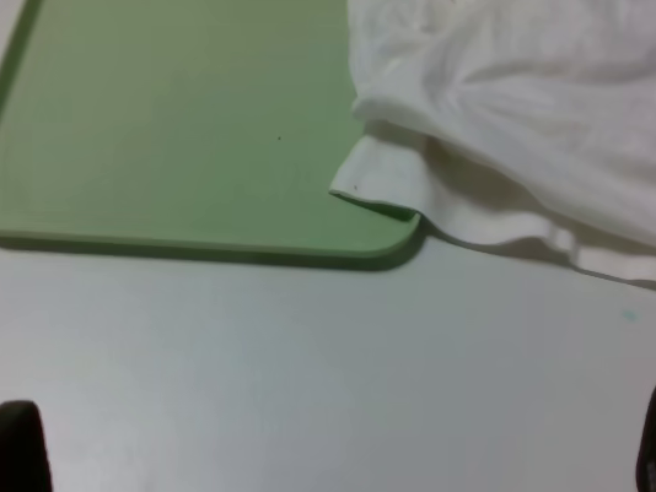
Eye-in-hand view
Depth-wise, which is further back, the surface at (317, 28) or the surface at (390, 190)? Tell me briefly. It's the surface at (317, 28).
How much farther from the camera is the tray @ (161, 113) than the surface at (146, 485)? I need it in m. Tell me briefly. Something like 0.119 metres.
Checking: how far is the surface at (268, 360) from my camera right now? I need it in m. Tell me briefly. It's roughly 0.365 metres from the lens.
